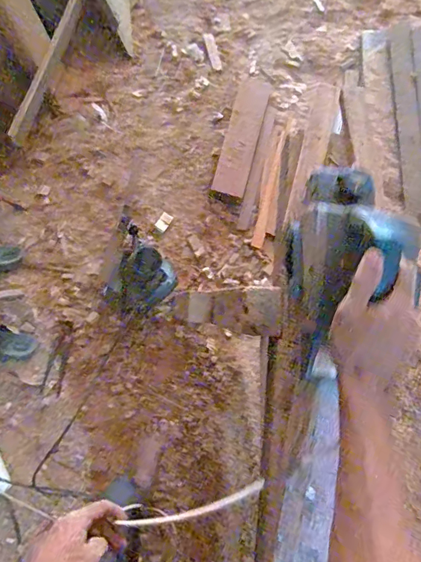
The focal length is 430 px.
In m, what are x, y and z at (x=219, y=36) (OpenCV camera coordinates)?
(0.035, -0.983, 1.736)

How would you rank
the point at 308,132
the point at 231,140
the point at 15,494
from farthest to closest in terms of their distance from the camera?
the point at 231,140 → the point at 15,494 → the point at 308,132

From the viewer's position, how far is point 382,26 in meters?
1.763

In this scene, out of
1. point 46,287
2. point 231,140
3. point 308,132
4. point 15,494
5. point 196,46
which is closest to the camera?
point 308,132

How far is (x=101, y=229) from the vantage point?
55.43 inches

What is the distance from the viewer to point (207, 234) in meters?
1.456

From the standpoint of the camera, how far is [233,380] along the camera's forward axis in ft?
4.138

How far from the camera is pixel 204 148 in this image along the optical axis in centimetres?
152.2

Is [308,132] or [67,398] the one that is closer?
[308,132]

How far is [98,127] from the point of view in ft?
5.090

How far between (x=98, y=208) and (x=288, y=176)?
922 mm

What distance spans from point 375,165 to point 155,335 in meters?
0.929

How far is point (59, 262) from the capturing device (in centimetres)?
140.2

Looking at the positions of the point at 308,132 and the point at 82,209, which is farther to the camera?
the point at 82,209

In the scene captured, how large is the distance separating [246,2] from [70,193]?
3.602 ft

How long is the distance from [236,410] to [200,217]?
2.082 ft

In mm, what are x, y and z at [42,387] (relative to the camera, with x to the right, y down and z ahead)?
(-495, 314, 1270)

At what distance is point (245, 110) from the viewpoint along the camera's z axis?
1.586 m

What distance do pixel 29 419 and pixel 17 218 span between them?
0.650 m

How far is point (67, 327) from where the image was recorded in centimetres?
132.3

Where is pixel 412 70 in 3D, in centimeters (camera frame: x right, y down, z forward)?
(75.5, -78.6, 161.0)

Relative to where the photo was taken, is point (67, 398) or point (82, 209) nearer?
point (67, 398)

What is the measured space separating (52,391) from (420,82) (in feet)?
5.417
